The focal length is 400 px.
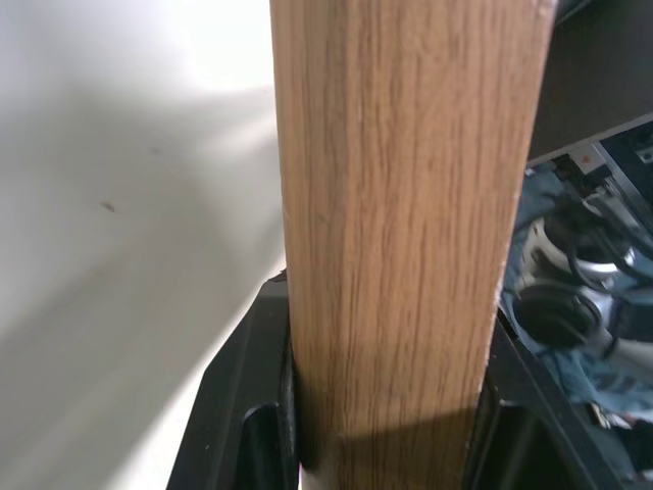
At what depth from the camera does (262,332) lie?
0.228 ft

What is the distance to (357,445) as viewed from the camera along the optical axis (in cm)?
6.4

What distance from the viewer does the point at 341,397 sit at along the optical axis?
0.062m

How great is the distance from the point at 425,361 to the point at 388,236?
0.020 meters

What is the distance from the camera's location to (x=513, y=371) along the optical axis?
6.4 cm

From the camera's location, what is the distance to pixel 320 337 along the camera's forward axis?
0.061 m

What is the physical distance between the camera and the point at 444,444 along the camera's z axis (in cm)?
6.4

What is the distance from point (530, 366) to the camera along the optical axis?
65 mm

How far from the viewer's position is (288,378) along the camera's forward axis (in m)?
0.065

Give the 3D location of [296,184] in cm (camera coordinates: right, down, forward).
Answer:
(-0.4, -0.9, 5.9)

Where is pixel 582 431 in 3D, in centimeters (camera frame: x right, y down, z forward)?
(3.6, 2.6, 5.7)

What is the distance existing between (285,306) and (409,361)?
0.026 metres

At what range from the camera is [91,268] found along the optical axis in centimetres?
13.6

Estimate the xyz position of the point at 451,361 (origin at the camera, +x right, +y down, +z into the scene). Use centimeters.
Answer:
(1.9, 1.7, 6.0)

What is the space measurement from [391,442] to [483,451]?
14 mm

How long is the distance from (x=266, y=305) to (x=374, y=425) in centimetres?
2.8
